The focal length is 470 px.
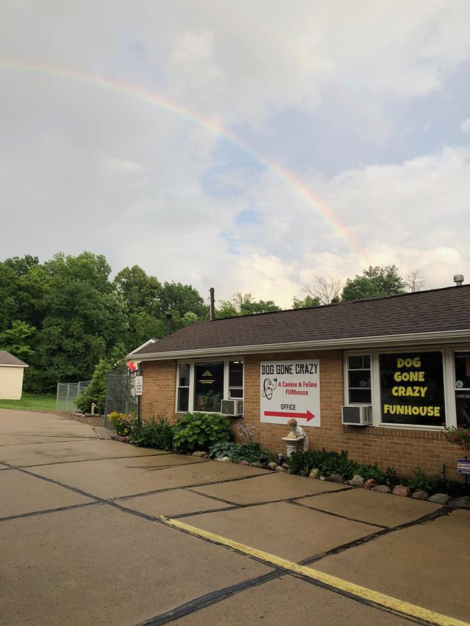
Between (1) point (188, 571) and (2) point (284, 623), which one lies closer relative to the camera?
(2) point (284, 623)

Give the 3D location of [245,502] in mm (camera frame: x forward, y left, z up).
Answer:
(6766, -155, -2725)

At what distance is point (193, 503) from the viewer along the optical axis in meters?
6.59

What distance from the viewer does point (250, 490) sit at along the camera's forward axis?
7.60 metres

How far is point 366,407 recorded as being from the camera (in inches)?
347

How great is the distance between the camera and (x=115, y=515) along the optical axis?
586cm

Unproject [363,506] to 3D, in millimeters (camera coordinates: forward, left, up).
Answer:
(6668, -1817, -2750)

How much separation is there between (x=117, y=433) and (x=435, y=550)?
10.9 m

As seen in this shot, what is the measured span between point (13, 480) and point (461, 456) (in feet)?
23.7

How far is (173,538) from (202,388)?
24.6 feet

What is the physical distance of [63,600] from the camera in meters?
3.57

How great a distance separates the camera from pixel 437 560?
4.60 m

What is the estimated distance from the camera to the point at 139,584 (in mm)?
3879

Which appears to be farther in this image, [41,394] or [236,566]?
[41,394]

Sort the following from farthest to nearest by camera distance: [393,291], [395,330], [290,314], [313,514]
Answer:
[393,291]
[290,314]
[395,330]
[313,514]

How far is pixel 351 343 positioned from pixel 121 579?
6.12 meters

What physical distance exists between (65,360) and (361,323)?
121ft

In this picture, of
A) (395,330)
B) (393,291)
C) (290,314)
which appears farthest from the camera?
(393,291)

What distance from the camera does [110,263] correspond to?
61000 mm

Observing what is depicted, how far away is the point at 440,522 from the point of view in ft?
19.5

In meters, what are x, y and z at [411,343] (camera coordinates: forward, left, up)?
(8.29, -3.11, -0.55)

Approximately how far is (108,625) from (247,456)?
7151mm

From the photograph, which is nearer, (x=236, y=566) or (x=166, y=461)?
(x=236, y=566)
